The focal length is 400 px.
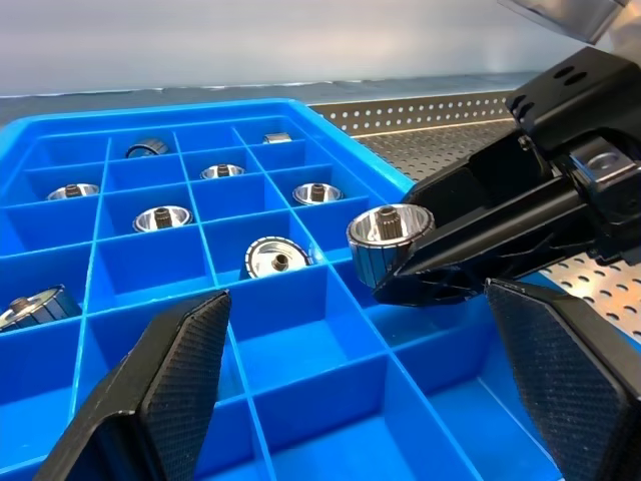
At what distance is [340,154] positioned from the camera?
0.909 feet

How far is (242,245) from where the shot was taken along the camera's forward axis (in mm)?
228

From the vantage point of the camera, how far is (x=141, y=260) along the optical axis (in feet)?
0.680

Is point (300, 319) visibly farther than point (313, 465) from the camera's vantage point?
Yes

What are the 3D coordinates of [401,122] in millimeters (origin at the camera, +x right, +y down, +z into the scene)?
(106, -159, 521)

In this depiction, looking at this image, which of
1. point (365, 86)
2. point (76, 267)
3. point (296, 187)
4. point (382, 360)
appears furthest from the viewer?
point (365, 86)

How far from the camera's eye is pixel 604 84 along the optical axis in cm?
10.8

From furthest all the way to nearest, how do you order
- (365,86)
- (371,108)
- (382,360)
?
(365,86), (371,108), (382,360)

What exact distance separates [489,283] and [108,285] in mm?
180

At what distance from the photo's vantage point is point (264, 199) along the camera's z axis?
0.276 metres

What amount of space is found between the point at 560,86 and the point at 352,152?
0.154m

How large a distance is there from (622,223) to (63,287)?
213 mm

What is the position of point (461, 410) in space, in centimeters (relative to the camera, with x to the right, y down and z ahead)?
(5.8, 7.0, 16.4)

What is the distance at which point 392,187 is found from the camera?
22.4 cm

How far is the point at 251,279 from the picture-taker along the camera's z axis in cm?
17.7

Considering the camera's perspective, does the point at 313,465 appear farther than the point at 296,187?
No

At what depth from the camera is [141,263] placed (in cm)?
20.8

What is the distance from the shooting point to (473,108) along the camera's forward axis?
0.552 m

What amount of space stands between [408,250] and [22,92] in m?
0.623

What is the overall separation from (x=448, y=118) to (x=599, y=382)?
53.7 centimetres

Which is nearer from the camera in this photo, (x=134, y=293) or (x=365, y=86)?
(x=134, y=293)

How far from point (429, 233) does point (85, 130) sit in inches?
11.37

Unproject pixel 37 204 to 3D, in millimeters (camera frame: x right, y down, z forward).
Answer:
(-159, -21, 218)
